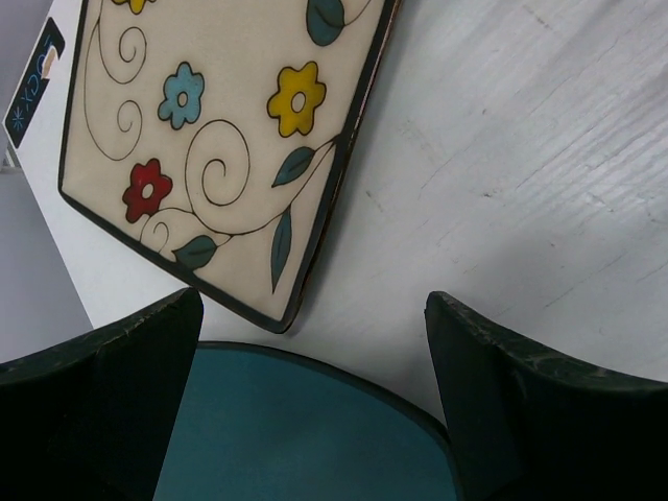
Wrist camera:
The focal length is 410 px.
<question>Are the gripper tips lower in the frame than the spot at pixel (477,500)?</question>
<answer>No.</answer>
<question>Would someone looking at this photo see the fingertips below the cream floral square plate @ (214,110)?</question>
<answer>Yes.</answer>
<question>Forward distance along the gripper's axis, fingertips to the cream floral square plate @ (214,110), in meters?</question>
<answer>About 0.112 meters.</answer>
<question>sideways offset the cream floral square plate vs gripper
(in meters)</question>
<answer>0.054 meters to the left.</answer>
